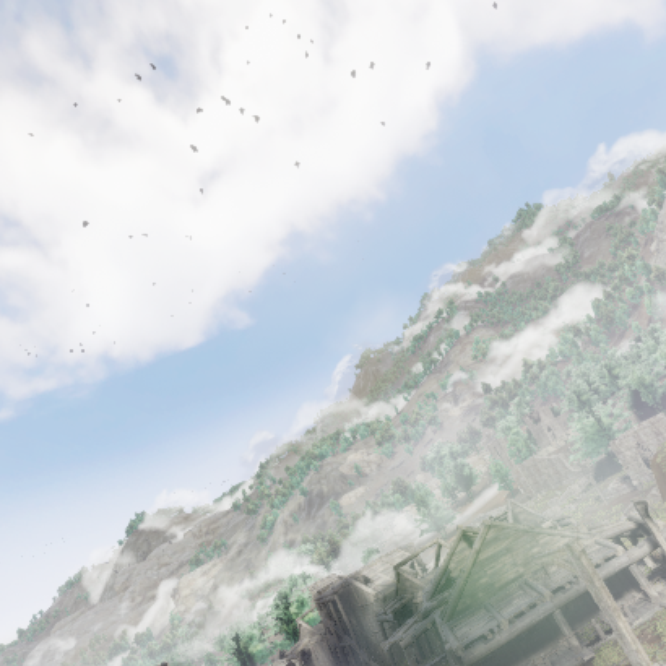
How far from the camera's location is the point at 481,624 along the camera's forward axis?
21351 millimetres

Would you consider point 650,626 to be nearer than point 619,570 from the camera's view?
Yes

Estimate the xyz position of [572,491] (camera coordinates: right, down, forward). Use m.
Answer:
(35.76, 23.75, 71.02)

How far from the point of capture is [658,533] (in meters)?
19.2

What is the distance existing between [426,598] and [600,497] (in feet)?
115

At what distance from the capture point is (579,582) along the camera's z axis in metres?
20.8

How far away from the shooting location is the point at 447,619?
75.1ft

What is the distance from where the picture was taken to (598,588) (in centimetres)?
1052

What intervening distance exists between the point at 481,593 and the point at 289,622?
62.9 m

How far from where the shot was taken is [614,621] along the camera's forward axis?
10281 mm

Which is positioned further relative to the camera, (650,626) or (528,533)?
(528,533)

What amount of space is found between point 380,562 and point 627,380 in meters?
45.2

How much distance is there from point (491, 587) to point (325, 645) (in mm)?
46244

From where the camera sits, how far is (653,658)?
54.3 ft

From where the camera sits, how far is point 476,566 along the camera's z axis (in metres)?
23.7

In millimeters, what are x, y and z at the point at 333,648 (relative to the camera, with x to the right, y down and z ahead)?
(417, 36698, 57576)

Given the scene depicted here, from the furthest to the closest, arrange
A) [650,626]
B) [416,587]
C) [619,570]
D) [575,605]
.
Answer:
[416,587] > [575,605] > [619,570] > [650,626]

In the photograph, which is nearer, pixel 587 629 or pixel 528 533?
pixel 587 629

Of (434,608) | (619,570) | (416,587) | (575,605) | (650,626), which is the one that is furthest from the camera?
(416,587)

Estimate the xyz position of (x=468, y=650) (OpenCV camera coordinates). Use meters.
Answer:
(5.82, 13.56, 20.38)

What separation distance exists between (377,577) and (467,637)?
119 feet

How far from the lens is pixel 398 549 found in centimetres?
5913

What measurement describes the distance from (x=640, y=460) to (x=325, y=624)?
1564 inches
